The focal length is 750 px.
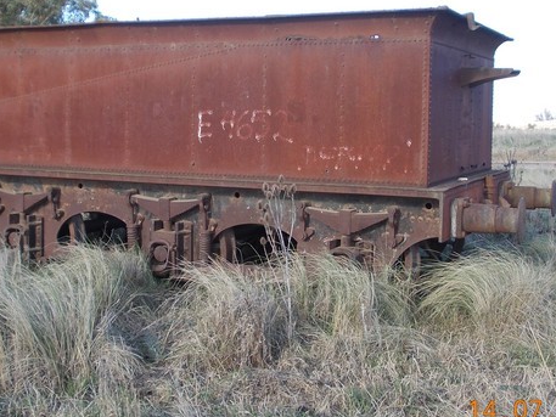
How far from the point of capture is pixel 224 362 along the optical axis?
530 centimetres

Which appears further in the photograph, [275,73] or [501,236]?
[501,236]

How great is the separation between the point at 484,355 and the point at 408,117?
2.08 meters

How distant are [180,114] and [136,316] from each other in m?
2.08

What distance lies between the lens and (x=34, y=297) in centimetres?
556

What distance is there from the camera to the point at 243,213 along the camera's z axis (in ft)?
23.2

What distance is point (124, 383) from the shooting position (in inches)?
193

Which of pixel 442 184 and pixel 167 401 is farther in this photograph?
pixel 442 184

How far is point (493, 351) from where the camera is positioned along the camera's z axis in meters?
5.51

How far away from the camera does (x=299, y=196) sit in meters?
6.82

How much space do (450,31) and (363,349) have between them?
3.10 metres

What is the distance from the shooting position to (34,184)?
8130 mm

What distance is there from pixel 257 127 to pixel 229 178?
56 cm

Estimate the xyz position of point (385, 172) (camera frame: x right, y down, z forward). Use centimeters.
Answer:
(92, -32, 650)

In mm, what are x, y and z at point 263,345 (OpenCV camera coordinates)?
(-107, 980, 5409)

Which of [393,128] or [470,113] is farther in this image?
[470,113]

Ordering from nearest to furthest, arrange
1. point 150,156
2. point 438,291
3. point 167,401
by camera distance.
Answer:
point 167,401
point 438,291
point 150,156

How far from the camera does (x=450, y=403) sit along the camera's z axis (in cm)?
466

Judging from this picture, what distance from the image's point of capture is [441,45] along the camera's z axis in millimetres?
6612

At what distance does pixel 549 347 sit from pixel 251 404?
2122 mm

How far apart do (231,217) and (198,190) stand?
1.44 ft

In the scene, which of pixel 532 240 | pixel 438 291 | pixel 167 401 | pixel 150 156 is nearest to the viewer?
pixel 167 401

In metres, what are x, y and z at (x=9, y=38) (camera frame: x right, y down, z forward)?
(-3.01, -1.91, 8.16)
